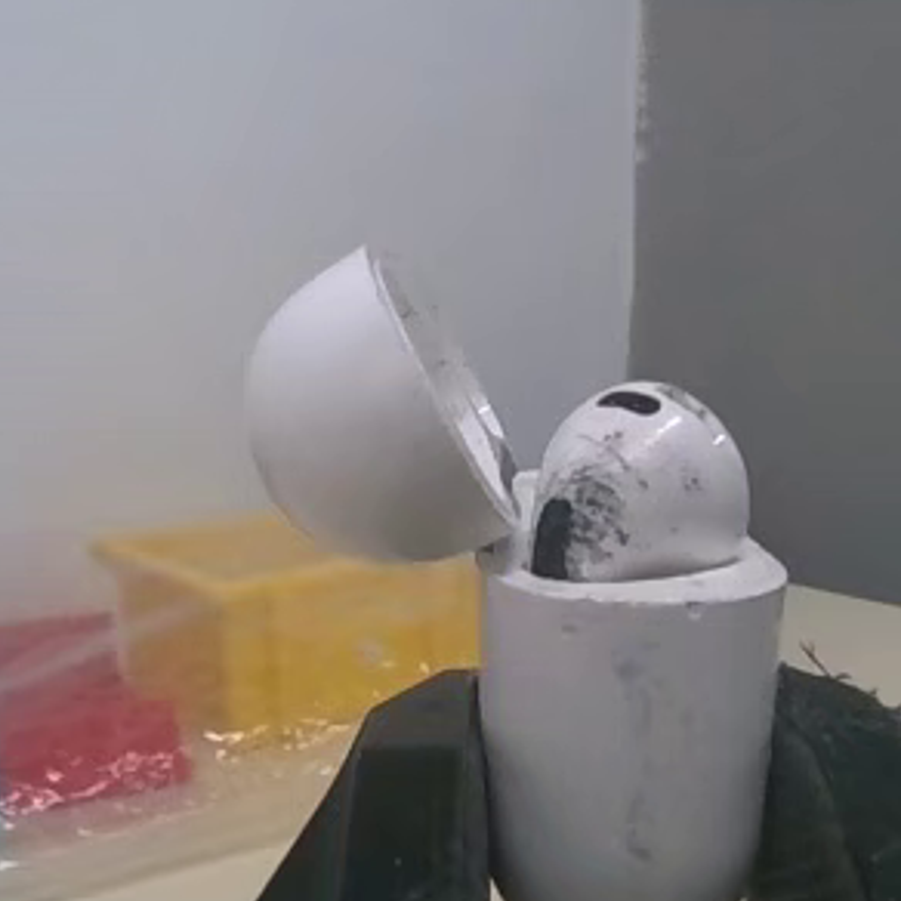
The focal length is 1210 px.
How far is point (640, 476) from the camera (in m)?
0.076
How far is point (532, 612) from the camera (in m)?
0.076
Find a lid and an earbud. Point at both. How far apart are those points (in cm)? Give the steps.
Lid: at (377, 445), depth ≈ 7.6 cm
Earbud: at (646, 495), depth ≈ 7.6 cm
Offset in the image plane ≈ 1.7 cm
Depth offset = 7.6 - 7.6 = 0.0 cm
Straight-line distance = sqrt(offset in the image plane^2 + depth offset^2) = sqrt(1.7^2 + 0.0^2) = 1.7 cm
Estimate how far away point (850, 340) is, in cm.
83.4
